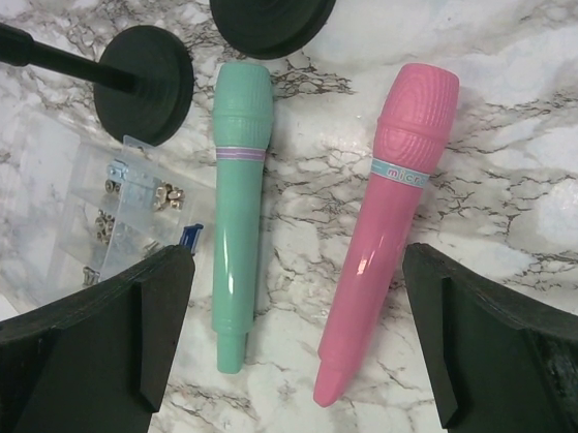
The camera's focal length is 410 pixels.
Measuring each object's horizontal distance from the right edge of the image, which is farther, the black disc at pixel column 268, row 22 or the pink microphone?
the black disc
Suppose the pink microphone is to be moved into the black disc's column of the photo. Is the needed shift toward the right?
no
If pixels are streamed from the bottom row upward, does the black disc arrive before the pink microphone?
no
